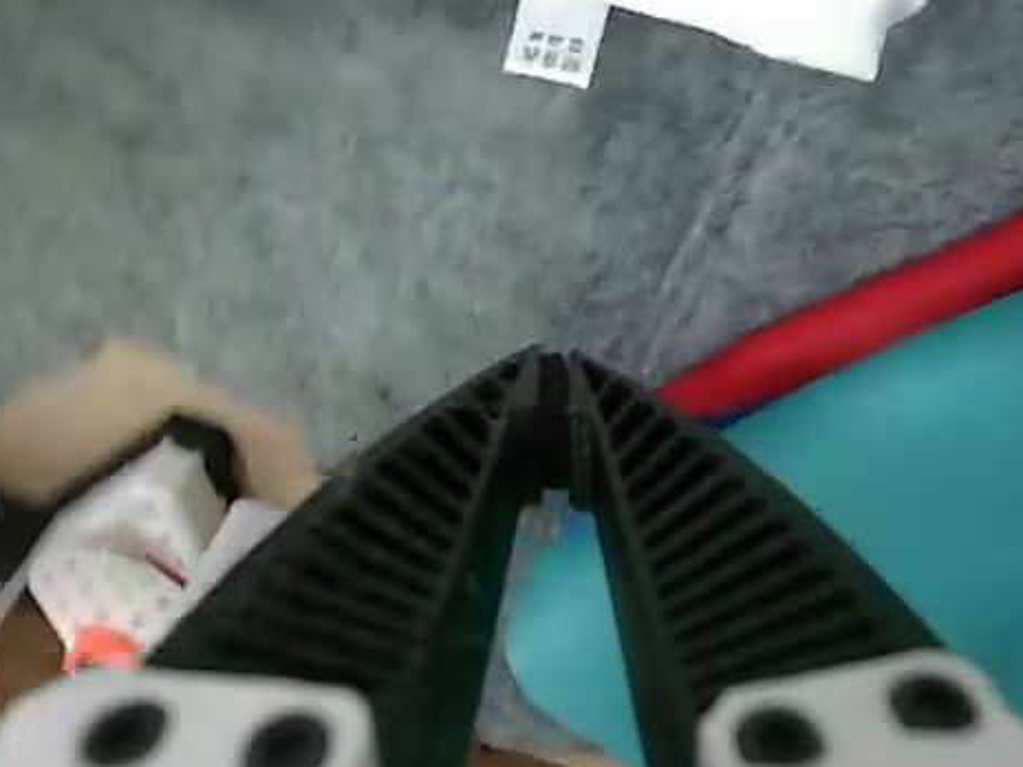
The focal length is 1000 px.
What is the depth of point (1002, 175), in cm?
19.0
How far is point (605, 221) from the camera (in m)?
0.201
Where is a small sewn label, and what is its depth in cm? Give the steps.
Location: (554, 45)
Edge pixels: (514, 28), (598, 48)
Size in the image = sqrt((598 - 514)**2 + (48 - 28)**2) = 86 px
True size ~ 1.6 cm
Depth = focal length * true size / size in the image = 1000 * 1.6 / 86 = 18.6 cm
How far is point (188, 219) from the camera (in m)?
0.211
